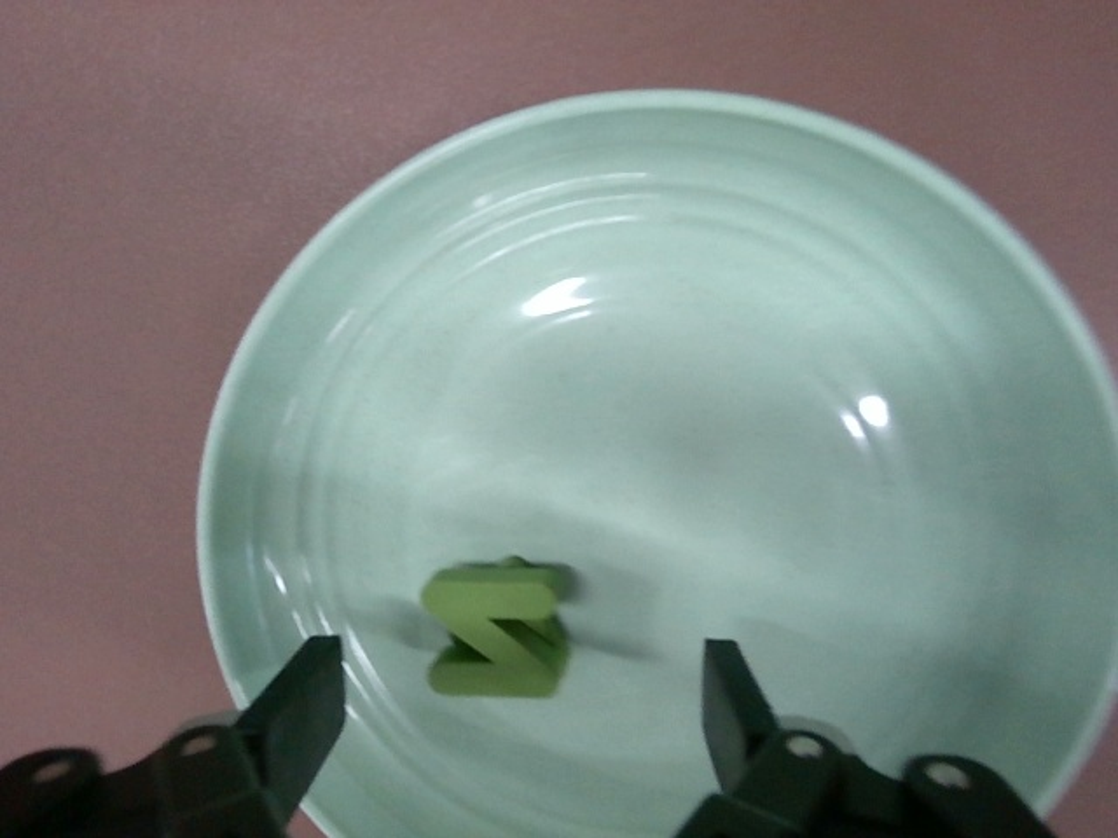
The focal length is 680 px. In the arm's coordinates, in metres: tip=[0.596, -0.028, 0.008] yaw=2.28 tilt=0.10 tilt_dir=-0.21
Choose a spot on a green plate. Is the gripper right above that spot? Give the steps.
Green plate: at (701, 350)
Where the gripper would land: (522, 682)
Gap right in the image ~ 0.043 m
Gap up in the image ~ 0.079 m
Image right, in the arm's axes = (cos(yaw), sin(yaw)) = (cos(2.28), sin(2.28)) = (-0.651, 0.759)
Image up, in the arm's axes = (-sin(yaw), cos(yaw)) = (-0.759, -0.651)
Move = gap right * image right + gap up * image up = 0.043 * (-0.651, 0.759) + 0.079 * (-0.759, -0.651) = (-0.088, -0.019) m
Target = tip + move = (0.596, -0.028) + (-0.088, -0.019) = (0.508, -0.047) m
Length of the move = sqrt((-0.088)**2 + (-0.019)**2) = 0.090 m
Lined up (within 0.02 m)? 0.090 >= 0.02, so no
